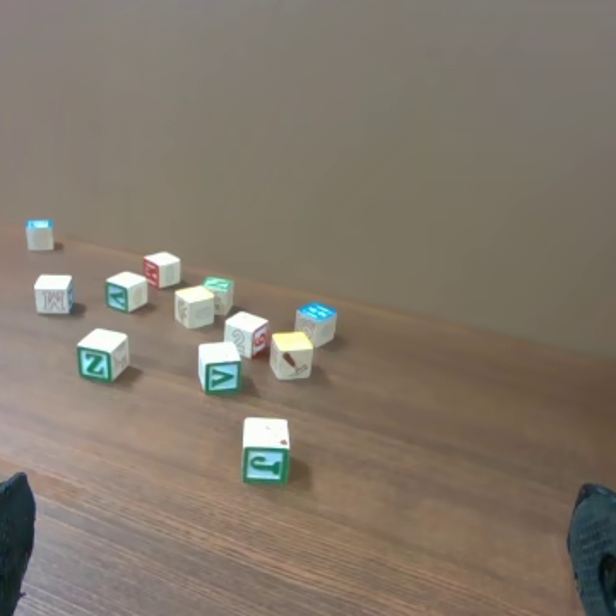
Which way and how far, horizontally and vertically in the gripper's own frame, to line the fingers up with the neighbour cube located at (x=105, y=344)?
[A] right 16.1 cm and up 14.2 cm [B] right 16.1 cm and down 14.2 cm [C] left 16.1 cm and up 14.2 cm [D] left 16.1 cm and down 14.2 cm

[D]

